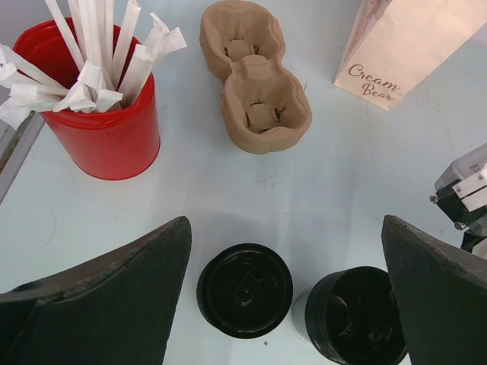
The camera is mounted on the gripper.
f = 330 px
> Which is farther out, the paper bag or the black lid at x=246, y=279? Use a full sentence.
When the paper bag and the black lid at x=246, y=279 are compared by camera distance, the farther is the paper bag.
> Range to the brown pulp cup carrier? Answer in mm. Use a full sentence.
In camera coordinates, the brown pulp cup carrier has a depth of 457 mm.
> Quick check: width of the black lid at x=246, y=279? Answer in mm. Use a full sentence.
The black lid at x=246, y=279 is approximately 89 mm in width.
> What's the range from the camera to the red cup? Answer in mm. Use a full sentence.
From the viewpoint of this photo, the red cup is 307 mm away.
